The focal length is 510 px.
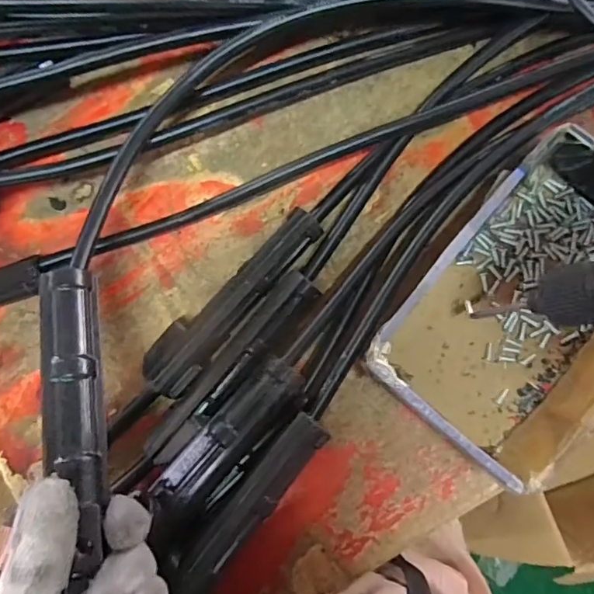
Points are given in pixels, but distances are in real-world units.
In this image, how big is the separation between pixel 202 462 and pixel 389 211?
0.213 m

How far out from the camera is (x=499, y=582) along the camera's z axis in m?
1.122

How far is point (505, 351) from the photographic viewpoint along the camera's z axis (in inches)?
14.14

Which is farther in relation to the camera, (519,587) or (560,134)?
(519,587)

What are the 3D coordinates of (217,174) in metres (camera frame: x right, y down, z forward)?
(-0.060, -0.093, 0.373)

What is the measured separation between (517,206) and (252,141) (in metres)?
0.199

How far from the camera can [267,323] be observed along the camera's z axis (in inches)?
13.32

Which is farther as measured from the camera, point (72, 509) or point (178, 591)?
point (178, 591)

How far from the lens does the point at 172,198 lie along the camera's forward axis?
369 mm

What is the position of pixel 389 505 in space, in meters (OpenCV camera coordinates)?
(0.064, 0.144, 0.358)

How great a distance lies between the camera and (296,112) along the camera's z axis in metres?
0.375

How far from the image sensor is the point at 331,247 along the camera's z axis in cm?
35.3

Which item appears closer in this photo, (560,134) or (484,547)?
(560,134)

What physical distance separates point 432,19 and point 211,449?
34.0 centimetres

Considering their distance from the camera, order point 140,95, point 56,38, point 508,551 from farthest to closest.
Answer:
point 508,551 > point 140,95 > point 56,38

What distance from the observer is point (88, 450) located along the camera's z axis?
26.1cm

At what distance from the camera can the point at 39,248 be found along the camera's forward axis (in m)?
0.367

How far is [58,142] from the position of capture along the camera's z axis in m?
0.366

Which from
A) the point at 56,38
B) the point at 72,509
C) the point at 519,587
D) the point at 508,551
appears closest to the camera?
the point at 72,509

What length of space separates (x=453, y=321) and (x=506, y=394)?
6.2cm

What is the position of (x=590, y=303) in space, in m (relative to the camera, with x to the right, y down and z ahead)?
(0.138, 0.002, 0.240)

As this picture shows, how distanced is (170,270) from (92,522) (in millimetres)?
180

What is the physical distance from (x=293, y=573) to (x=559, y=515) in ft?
2.739
